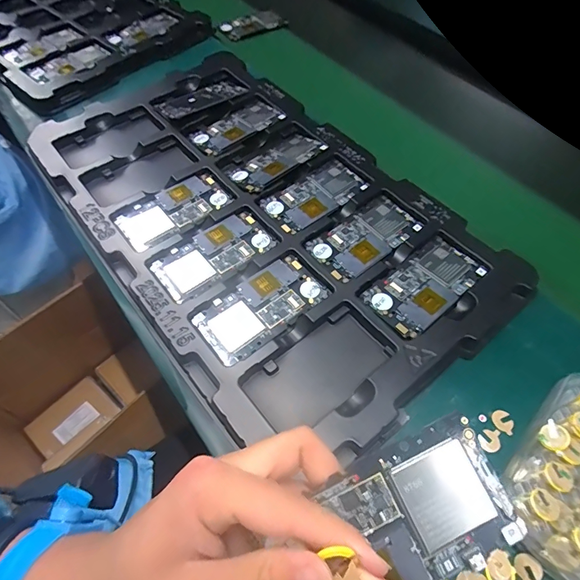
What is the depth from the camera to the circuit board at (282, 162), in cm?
50.6
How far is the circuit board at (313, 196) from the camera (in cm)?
47.6
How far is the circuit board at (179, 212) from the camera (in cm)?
46.5
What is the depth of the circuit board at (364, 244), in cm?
44.2
